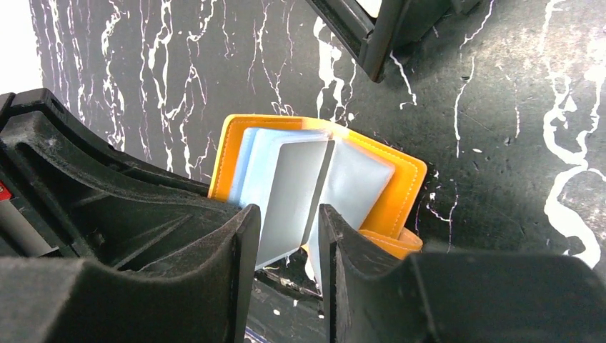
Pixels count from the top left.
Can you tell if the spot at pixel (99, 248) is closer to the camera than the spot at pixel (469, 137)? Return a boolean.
True
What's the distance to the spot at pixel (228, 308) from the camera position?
9.0 cm.
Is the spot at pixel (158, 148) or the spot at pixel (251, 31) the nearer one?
The spot at pixel (251, 31).
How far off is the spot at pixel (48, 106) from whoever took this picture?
13.2 cm.
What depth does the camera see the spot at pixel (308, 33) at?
21.8 cm.
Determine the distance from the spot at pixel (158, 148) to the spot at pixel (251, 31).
18.5 cm.
